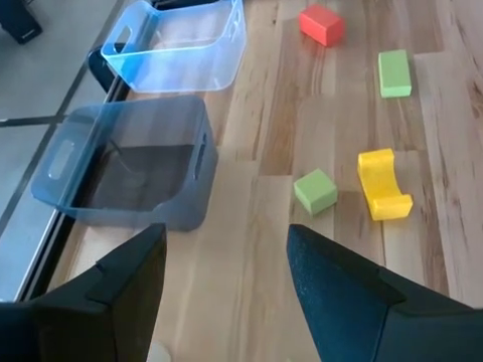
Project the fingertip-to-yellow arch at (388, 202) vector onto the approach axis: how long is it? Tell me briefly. Roughly 170 mm.
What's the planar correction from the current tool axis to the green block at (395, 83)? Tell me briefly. Just 210 mm right and 37 mm up.
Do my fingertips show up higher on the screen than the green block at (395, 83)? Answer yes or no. No.
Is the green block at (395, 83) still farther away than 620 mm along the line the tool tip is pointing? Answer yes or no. No.
